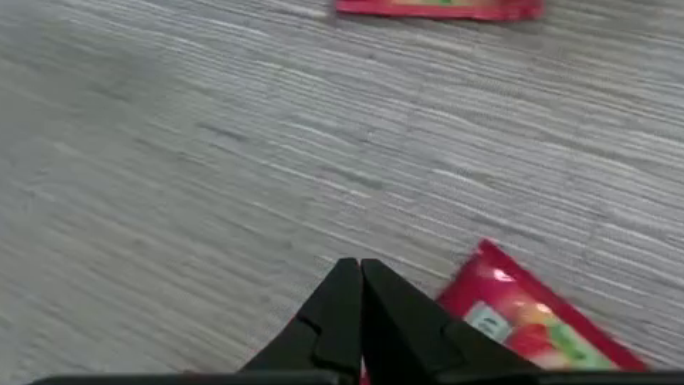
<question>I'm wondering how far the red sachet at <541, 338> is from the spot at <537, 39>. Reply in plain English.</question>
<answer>As the crow flies, the spot at <537, 39> to the red sachet at <541, 338> is 106 mm.</answer>
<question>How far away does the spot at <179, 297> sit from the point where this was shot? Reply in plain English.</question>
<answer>The spot at <179, 297> sits 162 mm from the camera.</answer>
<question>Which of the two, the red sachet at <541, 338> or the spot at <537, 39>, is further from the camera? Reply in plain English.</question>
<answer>Comparing the red sachet at <541, 338> with the spot at <537, 39>, the object at greater depth is the spot at <537, 39>.</answer>
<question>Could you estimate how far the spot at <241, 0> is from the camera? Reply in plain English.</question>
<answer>The scene depth at the spot at <241, 0> is 198 mm.</answer>
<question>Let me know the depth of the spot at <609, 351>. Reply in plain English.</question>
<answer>The depth of the spot at <609, 351> is 138 mm.</answer>
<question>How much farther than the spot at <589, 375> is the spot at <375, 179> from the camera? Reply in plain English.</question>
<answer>In this image, the spot at <375, 179> is behind the spot at <589, 375> by roughly 129 mm.</answer>
